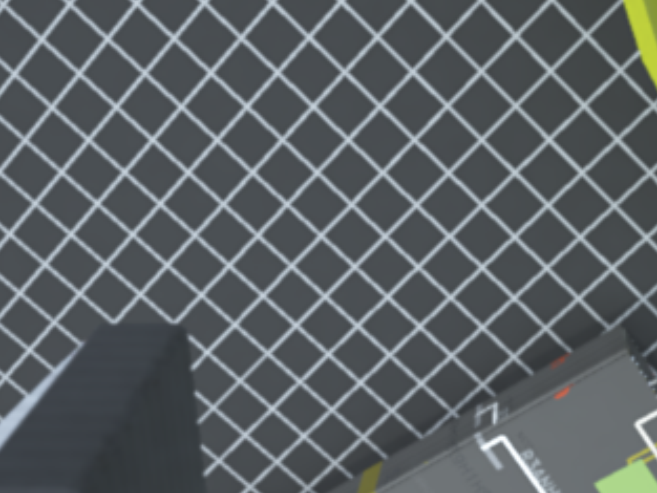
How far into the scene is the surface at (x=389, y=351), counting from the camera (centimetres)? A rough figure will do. 27 cm
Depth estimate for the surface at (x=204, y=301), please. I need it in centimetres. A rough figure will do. 27 cm
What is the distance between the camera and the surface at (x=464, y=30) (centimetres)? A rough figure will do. 24 cm
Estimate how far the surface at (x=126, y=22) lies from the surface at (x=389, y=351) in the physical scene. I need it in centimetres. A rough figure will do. 10 cm
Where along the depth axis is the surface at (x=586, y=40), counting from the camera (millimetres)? 238 mm
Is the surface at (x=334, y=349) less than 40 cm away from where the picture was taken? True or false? True
